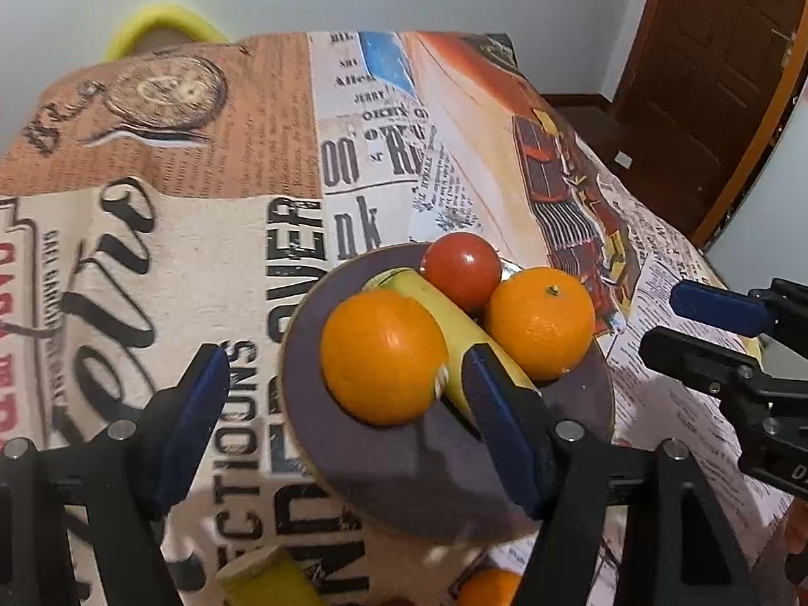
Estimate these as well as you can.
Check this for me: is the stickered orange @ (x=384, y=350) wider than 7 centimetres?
no

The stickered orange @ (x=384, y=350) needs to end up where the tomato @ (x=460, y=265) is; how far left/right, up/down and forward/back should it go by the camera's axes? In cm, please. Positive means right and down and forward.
+4.9, -3.3, +5.7

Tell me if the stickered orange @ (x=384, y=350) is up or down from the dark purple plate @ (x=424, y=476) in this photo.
up

